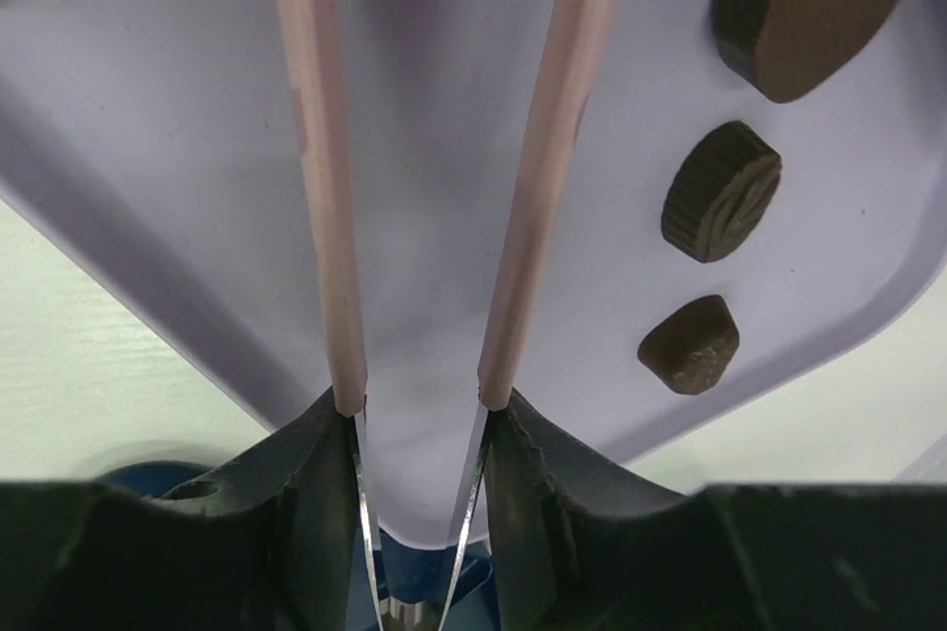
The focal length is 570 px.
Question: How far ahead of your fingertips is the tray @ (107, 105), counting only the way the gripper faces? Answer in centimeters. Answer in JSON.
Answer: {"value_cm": 0.6}

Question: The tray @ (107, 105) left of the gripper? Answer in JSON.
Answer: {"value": true}

